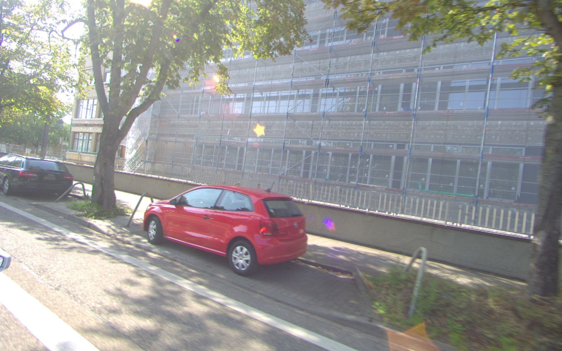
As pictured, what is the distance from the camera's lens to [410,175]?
15.6 metres

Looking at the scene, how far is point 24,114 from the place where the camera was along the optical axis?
17.4m

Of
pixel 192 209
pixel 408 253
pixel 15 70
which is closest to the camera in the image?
pixel 192 209

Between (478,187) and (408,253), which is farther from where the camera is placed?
(478,187)

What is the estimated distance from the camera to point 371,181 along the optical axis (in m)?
15.8

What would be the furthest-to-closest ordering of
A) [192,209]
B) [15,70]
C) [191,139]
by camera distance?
[191,139], [15,70], [192,209]

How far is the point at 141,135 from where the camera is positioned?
25718 mm

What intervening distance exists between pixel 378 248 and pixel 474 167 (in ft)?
28.4

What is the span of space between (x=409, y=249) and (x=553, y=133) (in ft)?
15.8

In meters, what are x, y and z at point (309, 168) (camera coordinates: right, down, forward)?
(1.66, -0.91, 17.83)

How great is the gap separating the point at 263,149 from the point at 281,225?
15074 mm

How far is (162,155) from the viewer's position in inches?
1105

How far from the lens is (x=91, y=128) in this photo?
35.2 metres

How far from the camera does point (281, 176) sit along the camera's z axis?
1892cm

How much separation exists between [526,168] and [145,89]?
15.2 m

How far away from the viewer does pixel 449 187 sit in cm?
1387

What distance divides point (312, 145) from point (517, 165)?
1007 centimetres

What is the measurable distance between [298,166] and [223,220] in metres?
13.3

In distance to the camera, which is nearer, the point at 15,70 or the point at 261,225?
the point at 261,225

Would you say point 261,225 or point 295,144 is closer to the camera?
point 261,225

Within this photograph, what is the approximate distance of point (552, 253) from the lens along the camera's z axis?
354 cm

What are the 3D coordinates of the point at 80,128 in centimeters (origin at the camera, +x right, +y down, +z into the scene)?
(-2548, -667, 3651)

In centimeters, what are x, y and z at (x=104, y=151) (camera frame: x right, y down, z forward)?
(-521, -89, 844)
